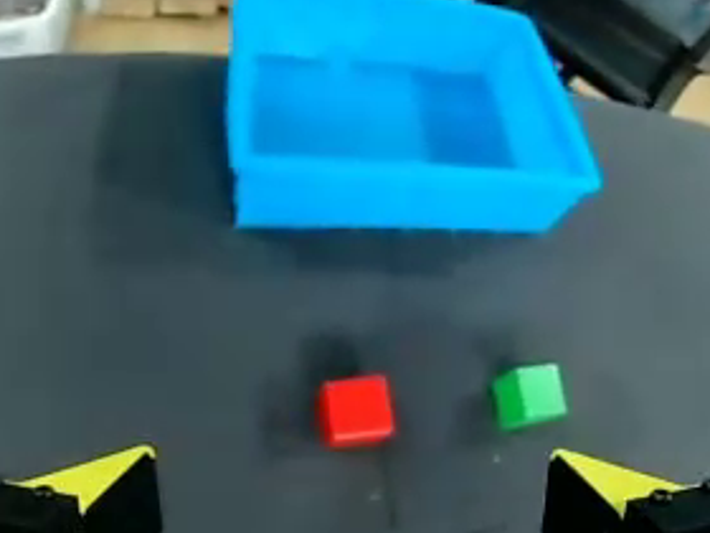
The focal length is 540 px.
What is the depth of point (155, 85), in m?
0.354
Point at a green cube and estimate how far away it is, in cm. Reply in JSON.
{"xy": [528, 394], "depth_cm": 28.4}
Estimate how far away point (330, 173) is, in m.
0.272
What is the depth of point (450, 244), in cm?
35.1
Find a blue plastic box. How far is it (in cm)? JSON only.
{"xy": [389, 107], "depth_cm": 39.3}
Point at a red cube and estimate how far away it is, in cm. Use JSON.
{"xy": [356, 407], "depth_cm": 25.9}
